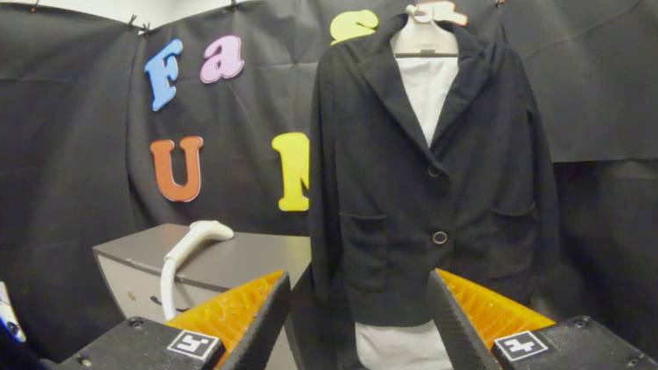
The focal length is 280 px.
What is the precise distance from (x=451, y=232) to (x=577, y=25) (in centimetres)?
71.6

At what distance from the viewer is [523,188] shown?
0.406m

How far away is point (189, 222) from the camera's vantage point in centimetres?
113.5

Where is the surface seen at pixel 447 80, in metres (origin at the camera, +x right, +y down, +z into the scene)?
(0.207, -0.212, 0.434)

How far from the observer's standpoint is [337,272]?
0.534 metres

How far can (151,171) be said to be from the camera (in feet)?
3.688

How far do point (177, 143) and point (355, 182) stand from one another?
96.2 cm

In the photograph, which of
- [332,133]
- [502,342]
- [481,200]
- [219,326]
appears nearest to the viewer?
[502,342]

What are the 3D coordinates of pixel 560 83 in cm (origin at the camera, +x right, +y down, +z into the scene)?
(63.9, -32.0, 53.3)

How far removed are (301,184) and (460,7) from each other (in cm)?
103.6

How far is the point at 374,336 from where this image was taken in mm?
454

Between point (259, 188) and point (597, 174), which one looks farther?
point (259, 188)

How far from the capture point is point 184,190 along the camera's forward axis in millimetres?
1114

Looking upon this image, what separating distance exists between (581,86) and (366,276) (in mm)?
733

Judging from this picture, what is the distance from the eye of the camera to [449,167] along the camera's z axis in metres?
0.426

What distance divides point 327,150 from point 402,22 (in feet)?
1.115

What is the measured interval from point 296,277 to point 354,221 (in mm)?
156

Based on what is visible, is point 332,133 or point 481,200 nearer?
point 481,200

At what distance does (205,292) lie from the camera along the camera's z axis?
0.426 m

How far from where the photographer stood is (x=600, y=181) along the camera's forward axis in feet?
1.419

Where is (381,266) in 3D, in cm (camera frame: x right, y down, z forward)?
(8.4, 15.9, 45.0)

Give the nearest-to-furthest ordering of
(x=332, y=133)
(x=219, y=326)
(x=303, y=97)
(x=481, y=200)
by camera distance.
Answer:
(x=219, y=326)
(x=481, y=200)
(x=332, y=133)
(x=303, y=97)

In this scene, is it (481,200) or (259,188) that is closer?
(481,200)
